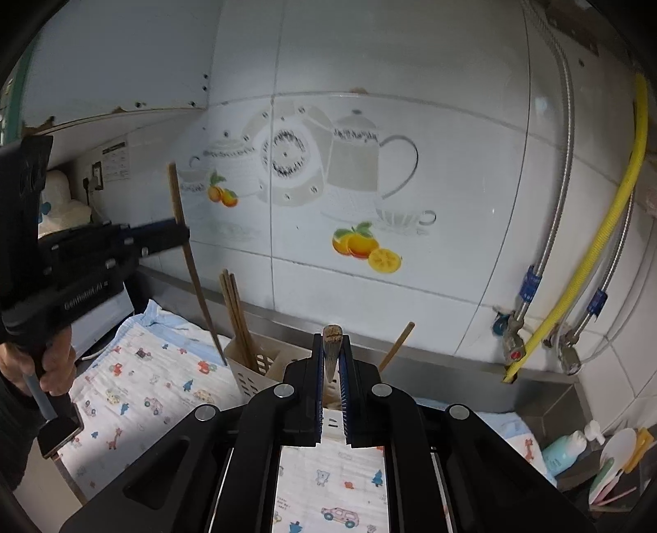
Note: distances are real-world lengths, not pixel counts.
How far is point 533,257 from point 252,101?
17.71 inches

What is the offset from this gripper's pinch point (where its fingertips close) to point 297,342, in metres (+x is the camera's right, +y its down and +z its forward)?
(-0.055, 0.076, 0.307)

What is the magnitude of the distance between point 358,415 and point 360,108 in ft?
1.02

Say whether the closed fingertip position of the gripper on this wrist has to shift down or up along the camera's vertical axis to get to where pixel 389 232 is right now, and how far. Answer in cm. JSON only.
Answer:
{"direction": "up", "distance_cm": 9.7}

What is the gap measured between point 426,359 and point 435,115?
14.04 inches

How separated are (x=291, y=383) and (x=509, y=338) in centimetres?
32.6

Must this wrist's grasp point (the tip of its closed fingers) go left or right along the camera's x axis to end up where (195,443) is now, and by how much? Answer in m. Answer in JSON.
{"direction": "left", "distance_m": 0.037}

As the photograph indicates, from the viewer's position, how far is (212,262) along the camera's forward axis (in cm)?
45.5

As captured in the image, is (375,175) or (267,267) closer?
(375,175)

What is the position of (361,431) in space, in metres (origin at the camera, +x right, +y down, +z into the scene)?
(0.010, 0.046, 0.065)

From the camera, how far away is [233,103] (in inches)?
11.42

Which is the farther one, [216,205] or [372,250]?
[216,205]

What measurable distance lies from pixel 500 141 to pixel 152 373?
0.71m

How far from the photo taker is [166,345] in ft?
1.57

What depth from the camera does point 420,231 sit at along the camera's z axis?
1.008 feet

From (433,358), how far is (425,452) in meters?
0.37

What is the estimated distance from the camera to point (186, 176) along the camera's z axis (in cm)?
37.8

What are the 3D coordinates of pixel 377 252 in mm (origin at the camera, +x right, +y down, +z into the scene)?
(68, -36, 341)

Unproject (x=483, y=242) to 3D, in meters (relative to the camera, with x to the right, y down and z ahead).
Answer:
(0.204, -0.048, 0.283)

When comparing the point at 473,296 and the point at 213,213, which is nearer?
the point at 473,296

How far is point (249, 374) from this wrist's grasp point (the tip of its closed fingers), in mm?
232

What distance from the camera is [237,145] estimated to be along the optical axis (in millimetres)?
324

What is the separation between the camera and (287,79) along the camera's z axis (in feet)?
0.84

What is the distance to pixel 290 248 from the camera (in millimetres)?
384

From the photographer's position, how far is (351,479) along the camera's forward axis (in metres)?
0.29
